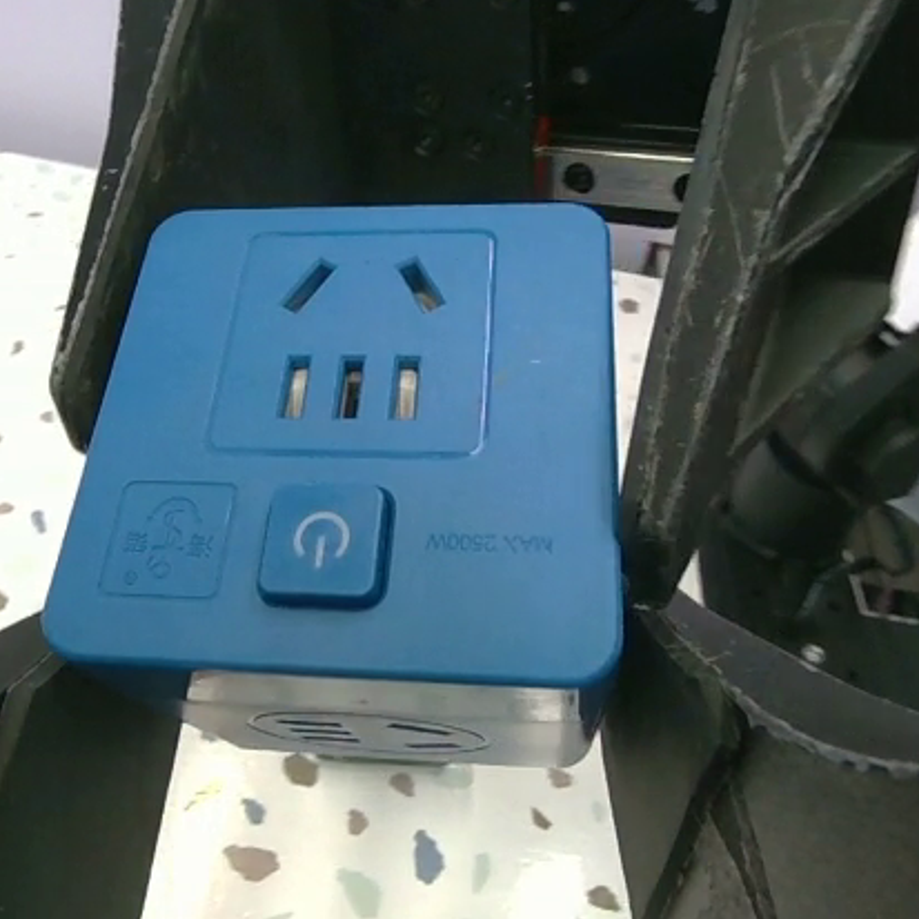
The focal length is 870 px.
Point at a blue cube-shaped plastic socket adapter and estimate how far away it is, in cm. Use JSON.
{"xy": [341, 541], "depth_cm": 8.7}
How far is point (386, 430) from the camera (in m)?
0.094
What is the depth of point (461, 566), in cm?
8.6
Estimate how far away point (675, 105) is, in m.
0.149
